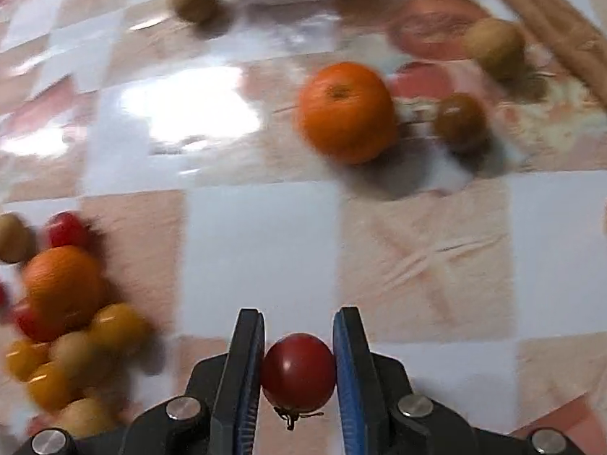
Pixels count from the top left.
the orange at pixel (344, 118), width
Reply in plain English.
35 millimetres or so.

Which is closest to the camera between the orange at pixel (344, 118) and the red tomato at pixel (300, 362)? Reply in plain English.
It looks like the red tomato is nearer.

